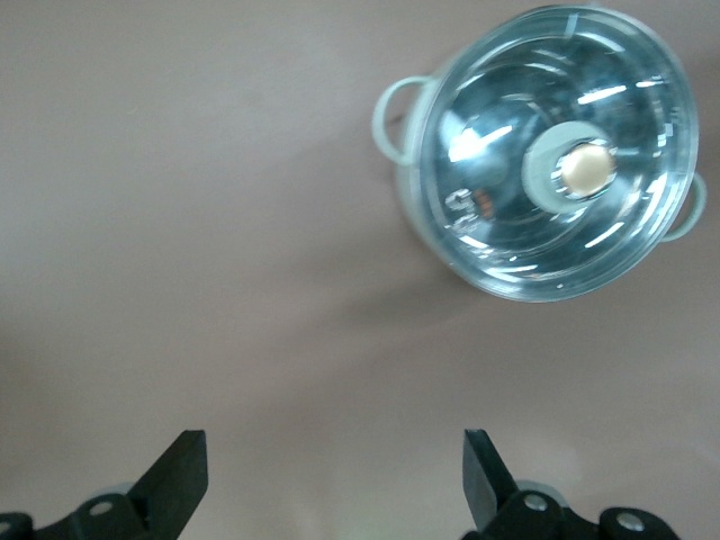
(1) Quick check: fingertips to the lid at (558, 140), along the approach axis, how far?
Solution: That'd be 6.8 inches.
(2) The lid at (558, 140) relative to the end effector axis, up/down, as seen from the wrist camera?
Solution: Target offset 5.8 inches up.
(3) gripper to the lid at (558, 140): go left or go right?
Solution: My answer: right.
